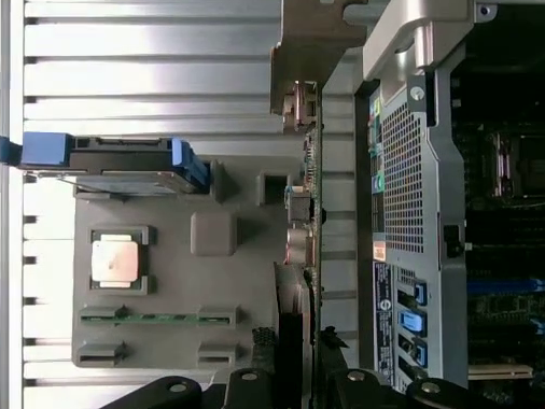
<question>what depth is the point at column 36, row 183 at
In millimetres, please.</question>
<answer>Around 424 millimetres.</answer>
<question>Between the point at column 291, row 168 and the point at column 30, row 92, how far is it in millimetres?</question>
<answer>About 274 millimetres apart.</answer>
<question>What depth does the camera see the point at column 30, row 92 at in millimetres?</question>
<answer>Its depth is about 429 millimetres.</answer>
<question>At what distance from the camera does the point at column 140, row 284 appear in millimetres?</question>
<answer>398 millimetres.</answer>
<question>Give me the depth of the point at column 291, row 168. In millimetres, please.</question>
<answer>Roughly 422 millimetres.</answer>
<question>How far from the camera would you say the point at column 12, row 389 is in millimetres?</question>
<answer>The point at column 12, row 389 sits about 412 millimetres away.</answer>
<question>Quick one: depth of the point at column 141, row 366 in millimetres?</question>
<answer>Estimated at 407 millimetres.</answer>
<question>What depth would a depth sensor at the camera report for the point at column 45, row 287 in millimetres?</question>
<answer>Somewhere near 417 millimetres.</answer>
